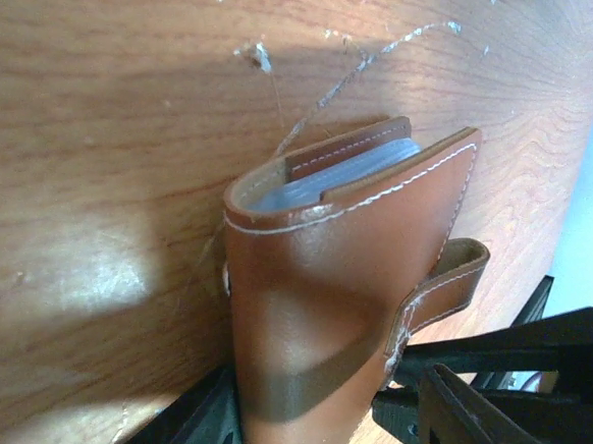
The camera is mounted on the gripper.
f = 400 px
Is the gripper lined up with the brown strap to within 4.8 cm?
yes
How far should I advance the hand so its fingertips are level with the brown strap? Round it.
3 cm
